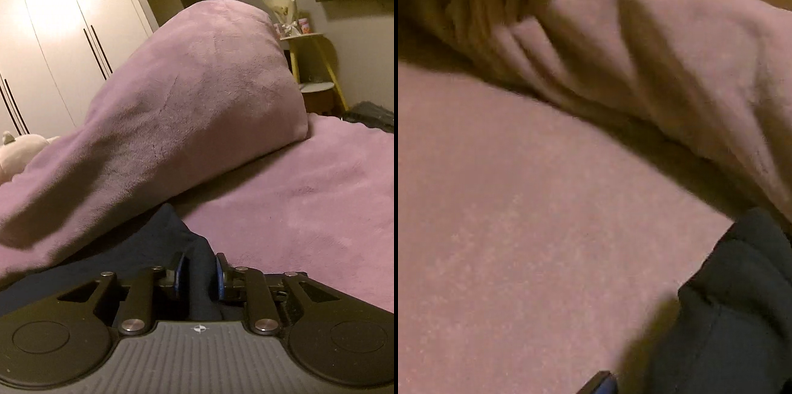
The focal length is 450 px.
1. In this picture, how far from the camera is pixel 594,324?
17.9 cm.
2. In this picture, how far from the camera is pixel 595,260?
21.2 cm.
3. In this picture, how far from the camera is pixel 679,7?
29.8 cm.
4. In this picture, how far from the camera is pixel 487,250?
19.4 cm.
